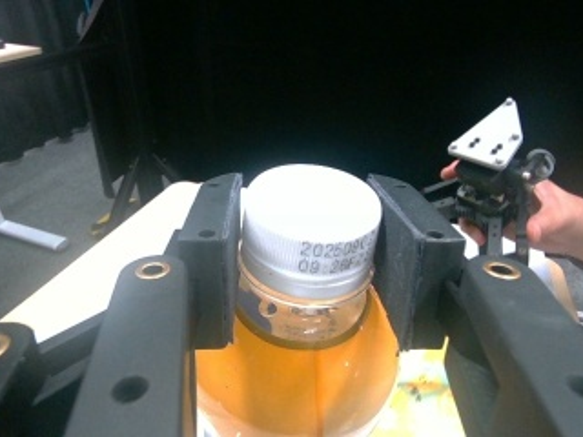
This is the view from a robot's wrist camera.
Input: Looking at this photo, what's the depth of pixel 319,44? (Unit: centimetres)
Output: Relative to the camera, pixel 319,44 sits at a depth of 113.6 centimetres.
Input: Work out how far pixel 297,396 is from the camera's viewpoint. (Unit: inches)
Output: Pixel 297,396 appears at a camera distance of 3.7 inches.
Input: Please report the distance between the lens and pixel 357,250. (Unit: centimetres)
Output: From the viewpoint of this photo, pixel 357,250 is 8.5 centimetres away.
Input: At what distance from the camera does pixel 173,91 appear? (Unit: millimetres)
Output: The distance between the lens and pixel 173,91 is 1441 millimetres.
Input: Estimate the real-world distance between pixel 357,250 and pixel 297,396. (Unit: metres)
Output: The straight-line distance between pixel 357,250 and pixel 297,396 is 0.038 metres.
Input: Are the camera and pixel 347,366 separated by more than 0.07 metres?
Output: Yes.
